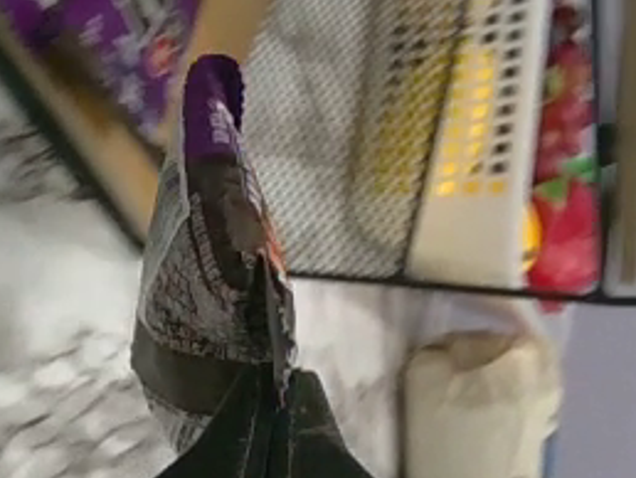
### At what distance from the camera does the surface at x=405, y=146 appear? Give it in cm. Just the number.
53.3

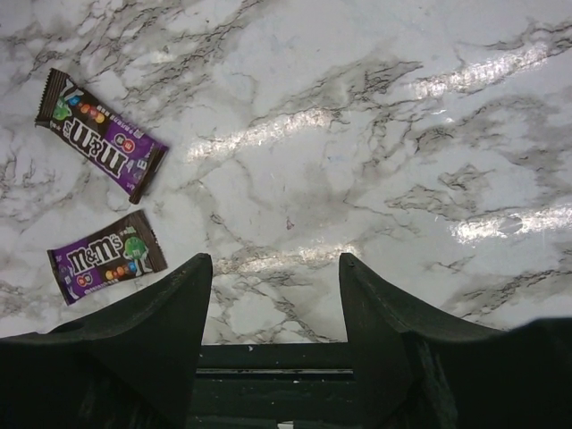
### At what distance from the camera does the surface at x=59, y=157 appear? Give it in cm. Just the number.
35.8

